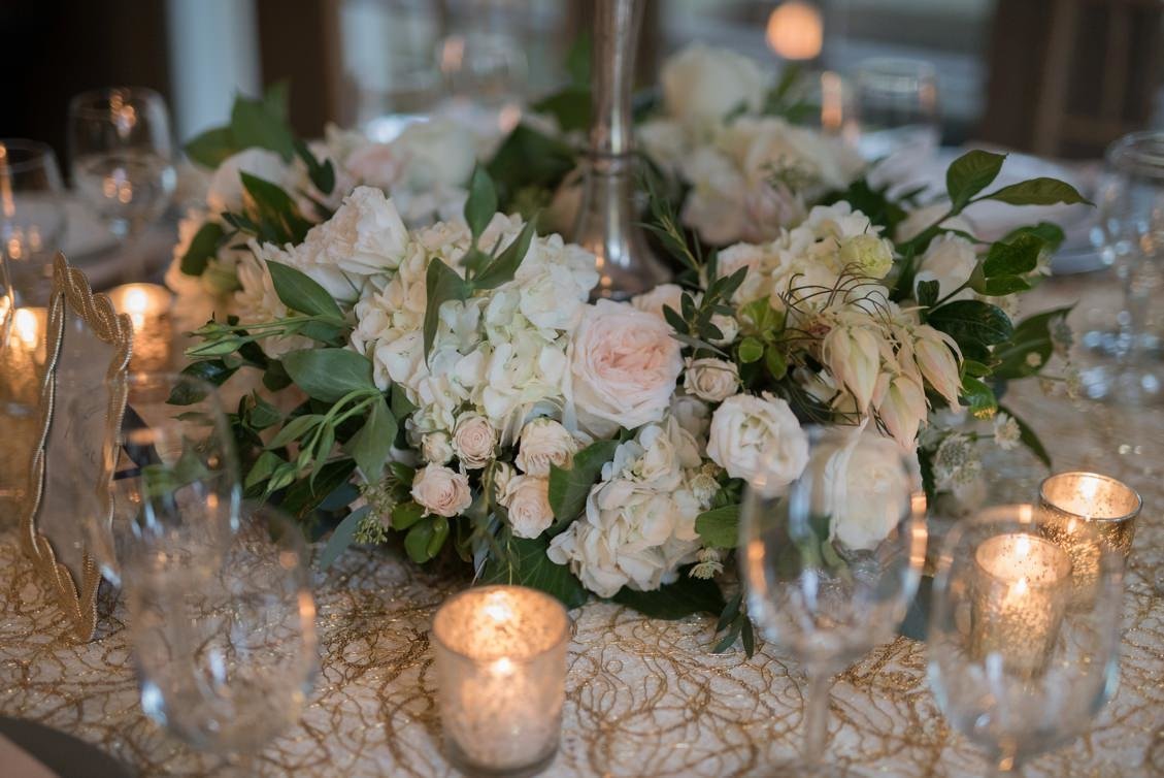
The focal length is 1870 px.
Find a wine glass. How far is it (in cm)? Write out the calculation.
Position in the image: (225, 635)
Opposite edges: (220, 756), (243, 507)
Apparent size = √((243 - 220)² + (756 - 507)²) = 250 px
Physical size ≈ 10.7 cm
Depth = focal length × physical size / apparent size = 1870 × 10.7 / 250 = 80.0 cm
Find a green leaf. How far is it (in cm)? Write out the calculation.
Position in the image: (675, 598)
Opposite edges: (613, 601), (723, 596)
Apparent size = √((723 - 613)² + (601 - 596)²) = 110 px
Physical size ≈ 5.4 cm
Depth = focal length × physical size / apparent size = 1870 × 5.4 / 110 = 91.8 cm
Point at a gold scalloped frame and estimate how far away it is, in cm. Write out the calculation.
Position in the image: (115, 376)
Opposite edges: (73, 634), (84, 273)
Apparent size = √((84 - 73)² + (634 - 273)²) = 361 px
Physical size ≈ 17.2 cm
Depth = focal length × physical size / apparent size = 1870 × 17.2 / 361 = 89.1 cm
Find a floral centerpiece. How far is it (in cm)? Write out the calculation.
Position in the image: (596, 388)
Opposite edges: (191, 367), (1057, 346)
Apparent size = √((1057 - 191)² + (367 - 346)²) = 866 px
Physical size ≈ 42.1 cm
Depth = focal length × physical size / apparent size = 1870 × 42.1 / 866 = 90.9 cm
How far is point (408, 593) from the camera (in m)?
0.940
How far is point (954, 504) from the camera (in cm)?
100.2
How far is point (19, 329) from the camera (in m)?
0.973
